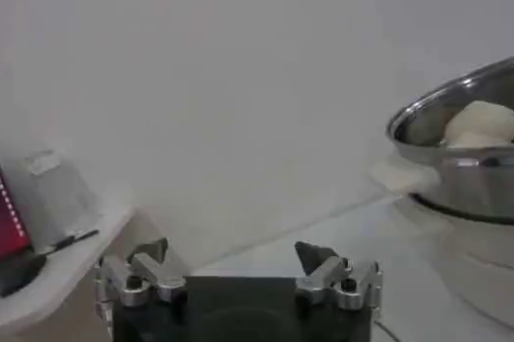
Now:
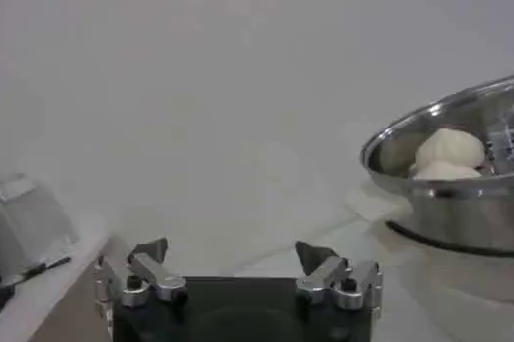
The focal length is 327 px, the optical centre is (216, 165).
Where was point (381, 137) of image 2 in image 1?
[409, 111]
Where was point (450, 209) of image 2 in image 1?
[478, 178]
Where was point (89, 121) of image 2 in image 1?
[113, 98]
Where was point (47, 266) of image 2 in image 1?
[76, 238]
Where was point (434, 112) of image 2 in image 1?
[468, 84]
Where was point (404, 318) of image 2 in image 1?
[426, 292]
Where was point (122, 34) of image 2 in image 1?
[144, 10]
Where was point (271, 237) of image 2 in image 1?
[292, 214]
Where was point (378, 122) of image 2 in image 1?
[404, 97]
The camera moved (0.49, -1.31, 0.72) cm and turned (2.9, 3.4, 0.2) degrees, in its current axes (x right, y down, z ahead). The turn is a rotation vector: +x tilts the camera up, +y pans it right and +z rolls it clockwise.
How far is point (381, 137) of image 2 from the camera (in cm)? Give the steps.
In image 1: (409, 111)
Lens distortion: small
Without the rotation = (409, 111) rotated by (-2.9, -3.4, -0.2) degrees = (382, 129)
Parallax in y = 129 − 137 = -8 px, too small to triangulate
Estimated depth ≈ 45.0 cm
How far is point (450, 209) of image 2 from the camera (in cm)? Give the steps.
In image 1: (478, 178)
Lens distortion: small
Without the rotation = (478, 178) rotated by (-2.9, -3.4, -0.2) degrees = (448, 193)
Parallax in y = 193 − 209 = -16 px
Pixels from centre = 193 − 165 = 28 px
Depth = (focal length × move down − pixels from centre × move ahead) / parallax = (327 × (-1.31) − 28 × 0.72) / (-16) = (-428.37 − 20.16) / (-16) = -448.53 / (-16) = 28.0 cm
